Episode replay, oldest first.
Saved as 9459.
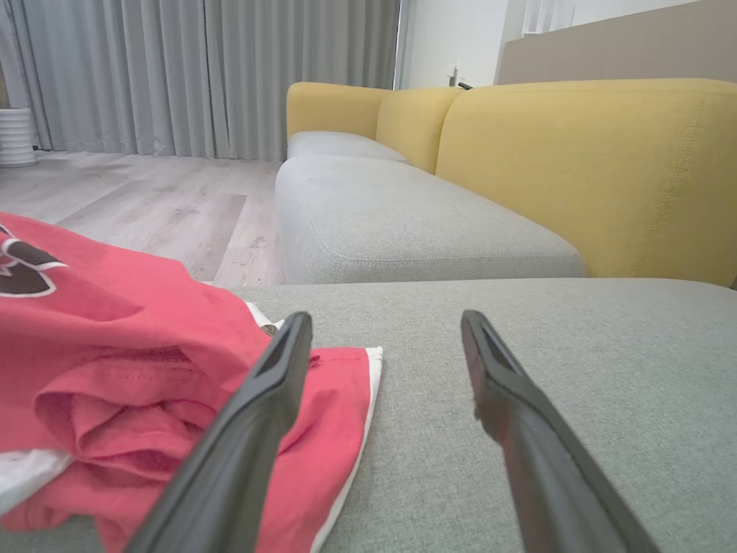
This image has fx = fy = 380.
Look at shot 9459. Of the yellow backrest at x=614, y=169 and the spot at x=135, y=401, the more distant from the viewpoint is the yellow backrest at x=614, y=169.
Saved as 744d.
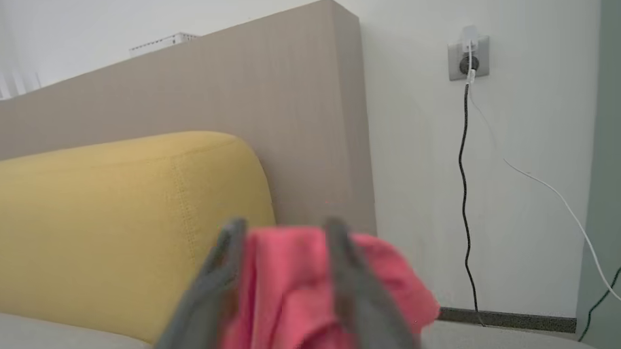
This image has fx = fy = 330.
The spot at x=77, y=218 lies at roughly 0.600 meters from the camera.
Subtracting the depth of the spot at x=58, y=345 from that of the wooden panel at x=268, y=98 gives 0.245 meters.
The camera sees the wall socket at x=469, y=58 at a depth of 0.878 meters.
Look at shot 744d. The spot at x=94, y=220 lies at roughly 0.583 meters from the camera.
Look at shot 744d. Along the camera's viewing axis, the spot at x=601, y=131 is 0.811 meters out.
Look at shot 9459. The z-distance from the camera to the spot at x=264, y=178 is 2.701 meters.
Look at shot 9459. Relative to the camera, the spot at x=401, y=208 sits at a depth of 0.773 meters.
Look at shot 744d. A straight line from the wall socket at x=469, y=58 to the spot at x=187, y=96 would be 0.712 meters long.
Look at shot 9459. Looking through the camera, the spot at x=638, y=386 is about 0.265 meters away.
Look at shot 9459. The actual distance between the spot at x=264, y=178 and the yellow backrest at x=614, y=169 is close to 2.370 meters.
